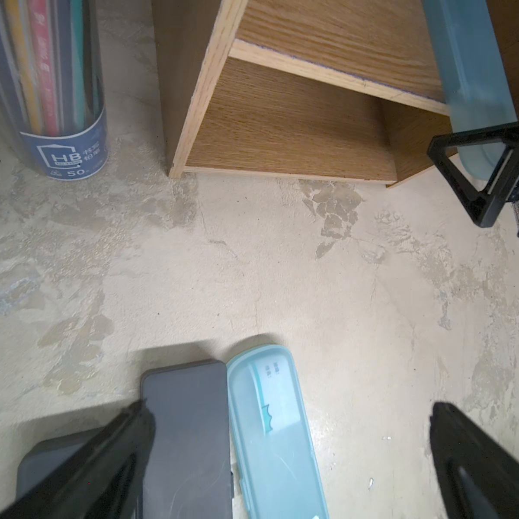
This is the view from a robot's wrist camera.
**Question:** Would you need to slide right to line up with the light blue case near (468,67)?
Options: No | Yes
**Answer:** Yes

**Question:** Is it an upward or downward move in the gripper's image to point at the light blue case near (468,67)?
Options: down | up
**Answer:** up

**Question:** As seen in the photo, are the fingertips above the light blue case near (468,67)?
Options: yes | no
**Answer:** no

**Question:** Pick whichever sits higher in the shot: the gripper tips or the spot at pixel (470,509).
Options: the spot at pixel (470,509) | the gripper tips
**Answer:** the gripper tips

